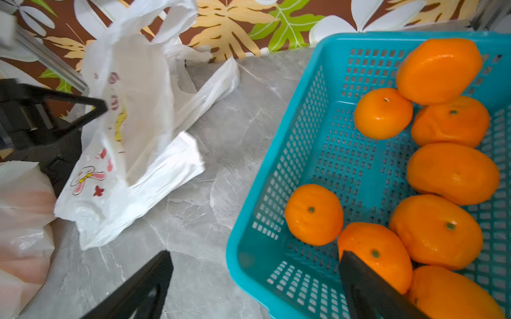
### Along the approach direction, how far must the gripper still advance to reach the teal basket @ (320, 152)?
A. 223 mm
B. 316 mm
A.

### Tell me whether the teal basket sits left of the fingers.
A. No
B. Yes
A.

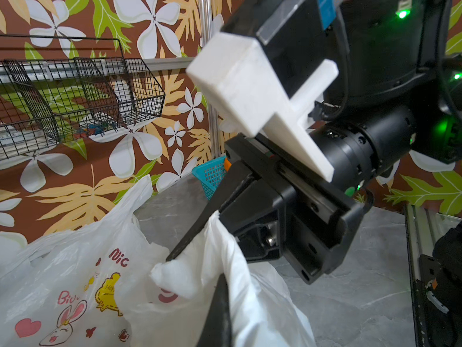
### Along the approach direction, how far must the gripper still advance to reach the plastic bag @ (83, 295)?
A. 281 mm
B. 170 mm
B.

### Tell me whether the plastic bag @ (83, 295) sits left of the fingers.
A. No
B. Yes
B.

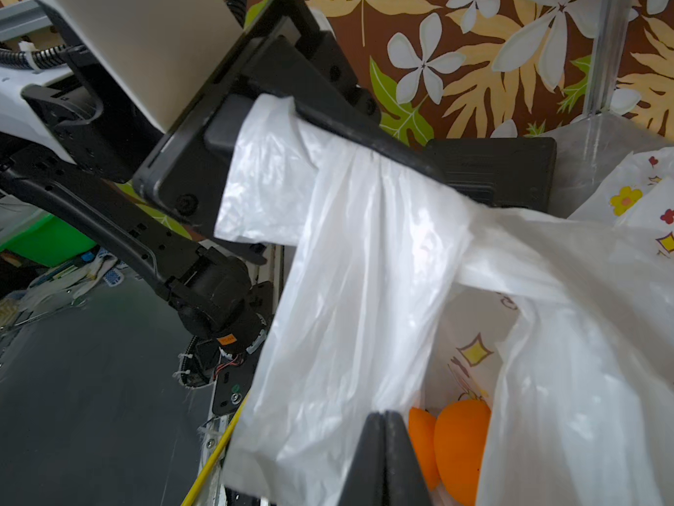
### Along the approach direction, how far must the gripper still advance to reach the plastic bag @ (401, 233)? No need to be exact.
27 mm.

